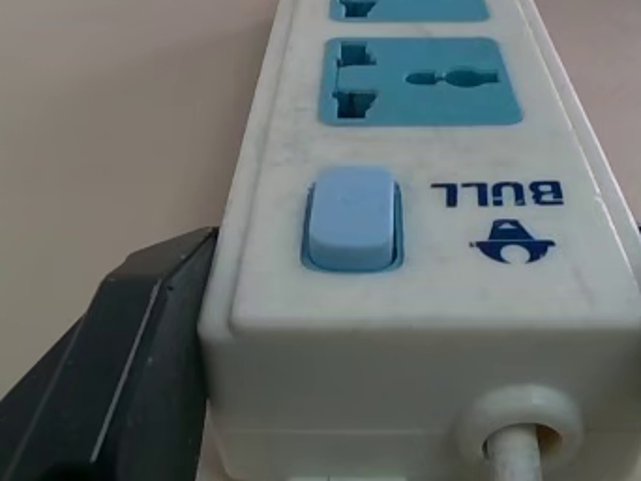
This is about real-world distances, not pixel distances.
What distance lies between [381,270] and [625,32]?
0.585 feet

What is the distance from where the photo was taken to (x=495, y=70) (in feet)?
0.42

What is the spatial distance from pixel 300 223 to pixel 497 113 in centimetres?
4.1

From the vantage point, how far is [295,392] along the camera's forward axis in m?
0.09

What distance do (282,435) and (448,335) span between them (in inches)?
1.06

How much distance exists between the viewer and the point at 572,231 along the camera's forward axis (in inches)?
3.68

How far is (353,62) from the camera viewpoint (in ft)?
0.46

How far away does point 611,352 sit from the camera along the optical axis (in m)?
0.08

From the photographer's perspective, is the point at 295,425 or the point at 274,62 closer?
the point at 295,425

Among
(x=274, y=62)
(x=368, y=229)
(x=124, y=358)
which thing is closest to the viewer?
(x=124, y=358)

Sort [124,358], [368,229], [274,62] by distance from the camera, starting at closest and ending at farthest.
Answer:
[124,358] < [368,229] < [274,62]

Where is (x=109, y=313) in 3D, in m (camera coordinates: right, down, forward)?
(-0.021, 0.007, 0.074)

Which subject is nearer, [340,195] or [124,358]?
[124,358]

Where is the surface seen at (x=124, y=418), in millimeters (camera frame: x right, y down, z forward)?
(-17, 15, 64)

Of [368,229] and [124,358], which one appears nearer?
[124,358]

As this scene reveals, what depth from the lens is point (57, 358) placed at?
0.07 meters

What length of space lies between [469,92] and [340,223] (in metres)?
0.04

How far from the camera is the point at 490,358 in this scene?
8.5cm

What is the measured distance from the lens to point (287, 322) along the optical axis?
8.5 centimetres

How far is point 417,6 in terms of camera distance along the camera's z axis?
0.15 m

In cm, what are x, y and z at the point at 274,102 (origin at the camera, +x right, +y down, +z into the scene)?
(-0.8, -2.4, 12.5)

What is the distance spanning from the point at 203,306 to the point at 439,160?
0.136 ft

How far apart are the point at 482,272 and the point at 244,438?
37mm
